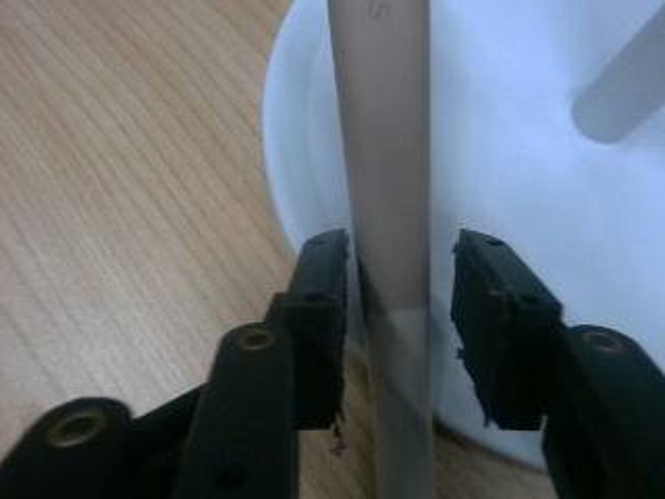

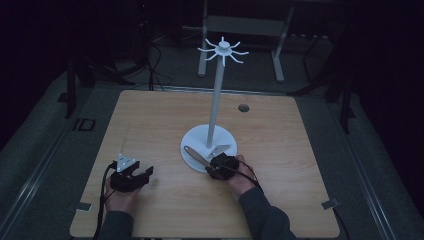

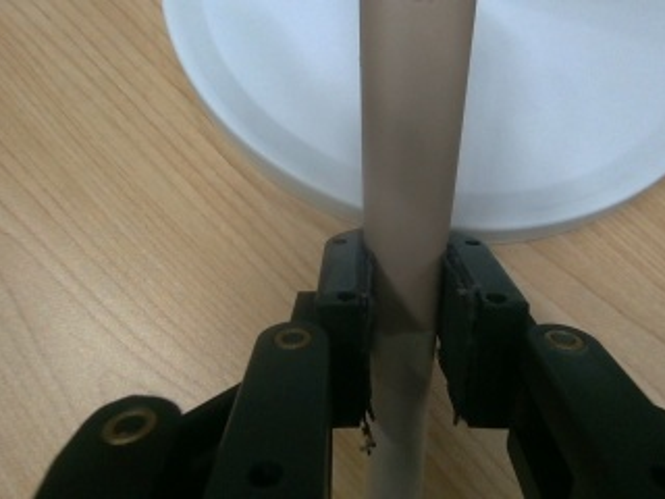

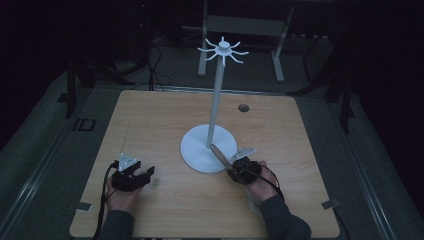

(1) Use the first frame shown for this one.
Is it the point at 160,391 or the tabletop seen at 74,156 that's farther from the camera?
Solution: tabletop seen at 74,156
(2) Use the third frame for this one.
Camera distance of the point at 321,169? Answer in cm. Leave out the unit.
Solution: 14
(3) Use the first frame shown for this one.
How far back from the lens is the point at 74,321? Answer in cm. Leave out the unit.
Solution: 12
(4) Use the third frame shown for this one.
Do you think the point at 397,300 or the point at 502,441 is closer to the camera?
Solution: point at 397,300
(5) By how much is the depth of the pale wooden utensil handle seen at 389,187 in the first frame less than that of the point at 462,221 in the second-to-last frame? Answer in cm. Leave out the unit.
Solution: 6
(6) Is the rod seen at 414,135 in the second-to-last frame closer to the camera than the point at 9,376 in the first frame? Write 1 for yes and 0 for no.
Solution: 1
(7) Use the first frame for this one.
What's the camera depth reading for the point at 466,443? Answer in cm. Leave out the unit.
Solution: 11
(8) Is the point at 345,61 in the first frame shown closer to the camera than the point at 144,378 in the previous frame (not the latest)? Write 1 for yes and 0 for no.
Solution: 1
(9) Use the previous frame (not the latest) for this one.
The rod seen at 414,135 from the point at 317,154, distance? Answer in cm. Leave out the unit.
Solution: 7
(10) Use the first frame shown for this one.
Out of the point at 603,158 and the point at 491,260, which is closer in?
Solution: point at 491,260
